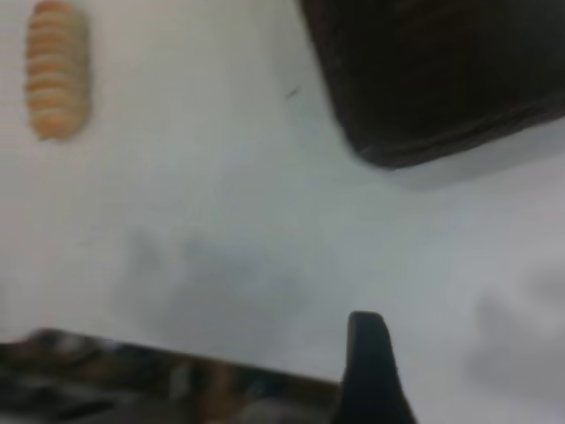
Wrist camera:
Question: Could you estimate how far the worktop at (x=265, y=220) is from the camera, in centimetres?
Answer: 47.2 centimetres

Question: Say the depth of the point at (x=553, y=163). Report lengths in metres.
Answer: 0.390 metres

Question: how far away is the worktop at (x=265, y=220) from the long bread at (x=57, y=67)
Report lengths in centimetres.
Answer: 26.7 centimetres

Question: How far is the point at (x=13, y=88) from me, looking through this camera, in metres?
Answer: 0.611 metres

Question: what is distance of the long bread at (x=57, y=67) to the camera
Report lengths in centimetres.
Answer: 54.0 centimetres

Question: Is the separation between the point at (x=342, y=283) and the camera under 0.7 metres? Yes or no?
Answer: yes

